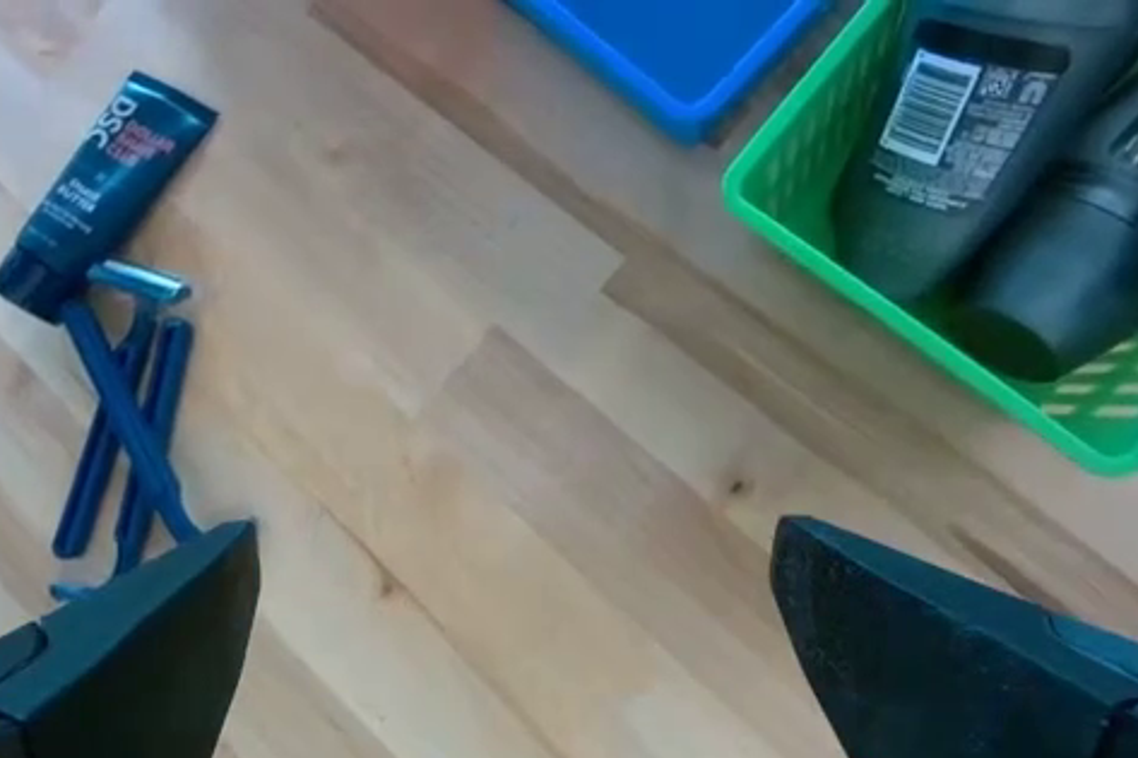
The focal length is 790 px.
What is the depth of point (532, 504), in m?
0.26
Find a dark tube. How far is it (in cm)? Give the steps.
Location: (152, 128)
Edge pixels: (19, 305), (177, 93)
Size in the image = sqrt((177 - 19)**2 + (305 - 93)**2) = 264 px
Real size ~ 10.0 cm
Distance from the camera = focal length * real size / size in the image = 790 * 10.0 / 264 = 29.9 cm
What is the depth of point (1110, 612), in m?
0.22
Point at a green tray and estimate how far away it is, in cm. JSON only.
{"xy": [1107, 412], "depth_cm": 18.6}
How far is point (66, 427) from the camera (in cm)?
30.9
